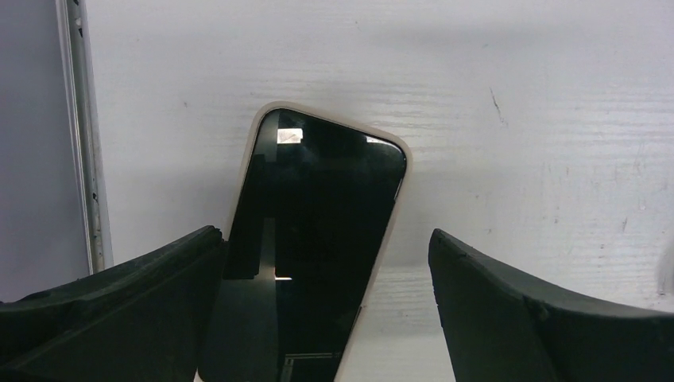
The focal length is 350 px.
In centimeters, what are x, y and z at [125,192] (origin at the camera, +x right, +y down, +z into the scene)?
(-10.6, -0.2, 17.3)

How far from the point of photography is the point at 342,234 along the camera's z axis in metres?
0.17

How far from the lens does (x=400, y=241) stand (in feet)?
0.58

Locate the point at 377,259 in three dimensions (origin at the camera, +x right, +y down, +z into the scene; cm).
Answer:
(2.2, 3.3, 17.6)

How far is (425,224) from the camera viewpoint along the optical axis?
0.17m

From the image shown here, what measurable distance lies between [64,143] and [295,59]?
0.413 feet

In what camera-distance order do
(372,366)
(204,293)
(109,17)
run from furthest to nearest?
(372,366) → (109,17) → (204,293)

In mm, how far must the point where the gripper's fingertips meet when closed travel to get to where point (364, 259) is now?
31

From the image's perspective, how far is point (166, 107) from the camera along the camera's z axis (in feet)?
0.54

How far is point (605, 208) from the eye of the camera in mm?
173

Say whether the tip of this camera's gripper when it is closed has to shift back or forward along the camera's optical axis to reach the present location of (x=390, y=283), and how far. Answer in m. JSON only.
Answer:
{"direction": "forward", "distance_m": 0.031}

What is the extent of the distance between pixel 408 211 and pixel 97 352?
13.6 centimetres

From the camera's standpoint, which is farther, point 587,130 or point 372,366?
point 372,366

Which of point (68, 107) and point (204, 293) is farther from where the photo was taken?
point (68, 107)

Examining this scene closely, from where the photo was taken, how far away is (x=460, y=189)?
17.2 centimetres

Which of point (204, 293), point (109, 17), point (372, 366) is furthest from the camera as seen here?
point (372, 366)

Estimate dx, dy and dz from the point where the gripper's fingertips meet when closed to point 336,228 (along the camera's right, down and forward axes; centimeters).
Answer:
(0.6, -0.1, 1.7)

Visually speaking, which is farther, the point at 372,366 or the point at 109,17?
the point at 372,366

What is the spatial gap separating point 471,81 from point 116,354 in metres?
0.17

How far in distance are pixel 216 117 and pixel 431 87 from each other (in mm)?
105

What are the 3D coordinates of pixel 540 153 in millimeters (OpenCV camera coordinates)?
(101, -21, 168)

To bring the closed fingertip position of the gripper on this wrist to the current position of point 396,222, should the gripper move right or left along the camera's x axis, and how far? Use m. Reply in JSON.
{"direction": "right", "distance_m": 0.036}

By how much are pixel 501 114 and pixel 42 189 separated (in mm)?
235

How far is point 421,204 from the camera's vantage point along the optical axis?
17.3 centimetres

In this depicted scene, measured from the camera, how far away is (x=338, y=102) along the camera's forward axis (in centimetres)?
16.5

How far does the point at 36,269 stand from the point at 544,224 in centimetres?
26.6

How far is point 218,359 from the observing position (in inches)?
7.05
